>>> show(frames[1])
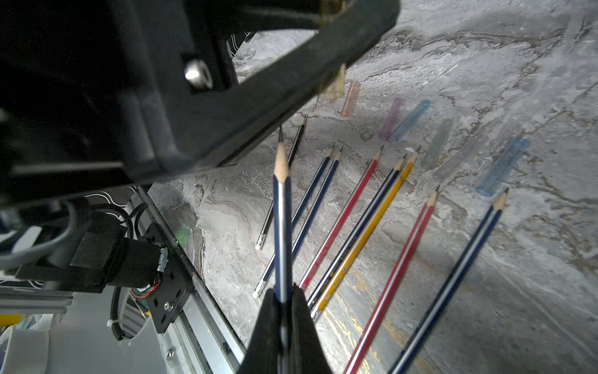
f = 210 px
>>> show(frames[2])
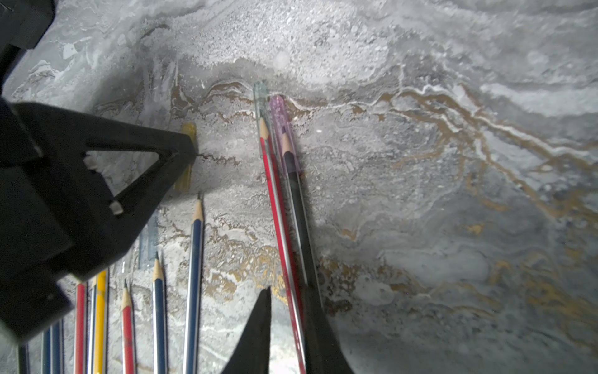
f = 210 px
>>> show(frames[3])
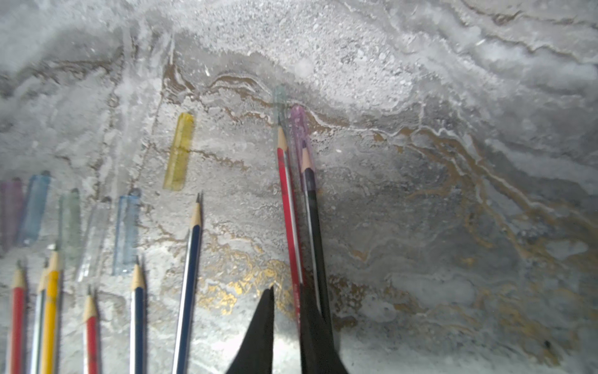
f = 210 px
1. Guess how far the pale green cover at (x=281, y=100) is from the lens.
About 13.2 centimeters
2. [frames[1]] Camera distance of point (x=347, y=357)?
About 16.4 centimeters
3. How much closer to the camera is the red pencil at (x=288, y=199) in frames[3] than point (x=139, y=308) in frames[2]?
3.7 centimeters
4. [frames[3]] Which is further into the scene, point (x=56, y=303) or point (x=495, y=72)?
Point (x=56, y=303)
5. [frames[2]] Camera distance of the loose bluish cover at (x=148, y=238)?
About 16.4 centimeters
